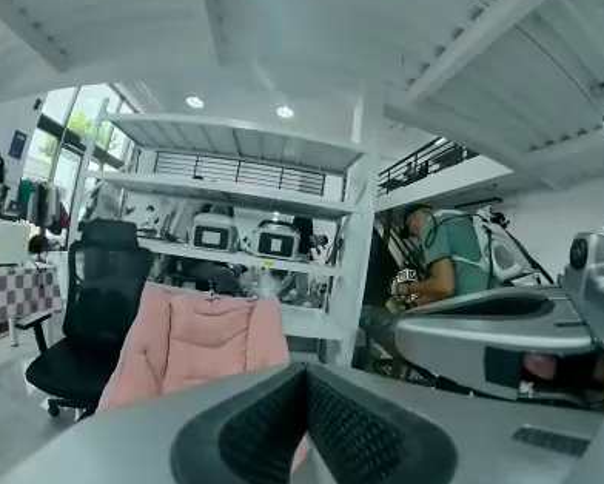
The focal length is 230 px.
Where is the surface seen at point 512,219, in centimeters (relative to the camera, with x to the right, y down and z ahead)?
(381.5, -44.6, 338.3)

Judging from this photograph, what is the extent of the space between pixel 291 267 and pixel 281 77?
1.799 meters

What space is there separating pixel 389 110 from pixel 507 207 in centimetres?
335.7

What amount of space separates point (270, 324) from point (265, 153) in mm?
1370

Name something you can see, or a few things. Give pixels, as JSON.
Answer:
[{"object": "white shelf rack", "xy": [253, 204]}]

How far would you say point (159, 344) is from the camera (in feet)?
2.605

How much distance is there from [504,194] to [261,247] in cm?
464.7

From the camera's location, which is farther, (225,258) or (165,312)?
(225,258)

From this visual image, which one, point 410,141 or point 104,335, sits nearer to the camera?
point 104,335

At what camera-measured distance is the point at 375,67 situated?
1.833m

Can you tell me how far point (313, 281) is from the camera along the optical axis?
4.490 m

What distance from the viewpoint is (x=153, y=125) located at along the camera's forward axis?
138.1cm

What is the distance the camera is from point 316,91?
2.014 meters

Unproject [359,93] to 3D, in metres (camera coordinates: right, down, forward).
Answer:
(0.546, -1.428, 1.997)

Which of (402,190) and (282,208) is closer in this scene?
(282,208)

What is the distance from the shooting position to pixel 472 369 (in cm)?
7.4

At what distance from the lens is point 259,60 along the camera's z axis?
1875 millimetres

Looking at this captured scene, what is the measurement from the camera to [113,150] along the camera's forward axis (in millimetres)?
4370
